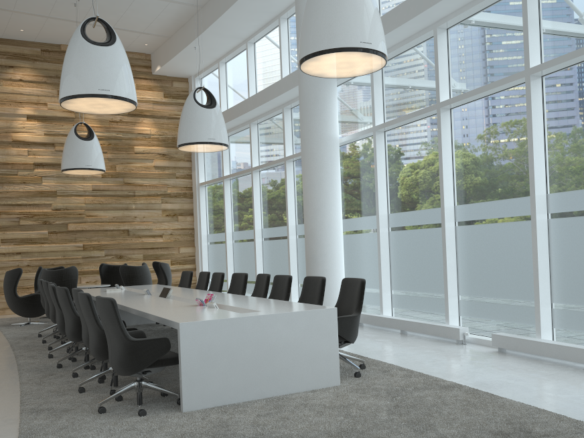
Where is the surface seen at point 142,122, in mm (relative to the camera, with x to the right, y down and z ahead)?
(-3972, -2556, 16119)

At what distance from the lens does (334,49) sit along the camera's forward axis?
5.51 metres

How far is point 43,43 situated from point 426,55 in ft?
35.1

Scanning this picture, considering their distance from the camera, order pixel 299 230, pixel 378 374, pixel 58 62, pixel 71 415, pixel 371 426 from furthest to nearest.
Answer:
pixel 58 62 > pixel 299 230 > pixel 378 374 > pixel 71 415 > pixel 371 426

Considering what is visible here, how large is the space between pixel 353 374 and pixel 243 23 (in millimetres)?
9207

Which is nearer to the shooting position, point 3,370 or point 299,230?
point 3,370

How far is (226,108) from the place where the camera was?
15193 millimetres

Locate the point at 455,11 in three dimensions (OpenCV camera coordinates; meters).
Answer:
(2.12, -2.67, 7.74)

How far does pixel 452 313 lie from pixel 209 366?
416 cm

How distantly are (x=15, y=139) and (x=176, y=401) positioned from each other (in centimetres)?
1171

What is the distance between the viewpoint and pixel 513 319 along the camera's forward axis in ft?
23.1

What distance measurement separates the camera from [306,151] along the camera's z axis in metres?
10.00

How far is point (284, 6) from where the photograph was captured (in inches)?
475

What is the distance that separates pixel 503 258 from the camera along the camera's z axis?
7204 millimetres

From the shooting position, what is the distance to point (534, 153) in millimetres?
6555

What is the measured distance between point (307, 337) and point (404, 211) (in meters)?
4.22

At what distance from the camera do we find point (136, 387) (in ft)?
16.5

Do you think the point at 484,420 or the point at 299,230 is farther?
the point at 299,230

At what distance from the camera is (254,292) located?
27.7ft

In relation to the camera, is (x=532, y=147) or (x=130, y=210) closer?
(x=532, y=147)

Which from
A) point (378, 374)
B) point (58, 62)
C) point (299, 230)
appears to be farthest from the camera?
point (58, 62)

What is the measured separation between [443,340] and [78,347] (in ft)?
15.9

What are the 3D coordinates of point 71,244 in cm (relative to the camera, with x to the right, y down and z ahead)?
(-555, 66, 1514)
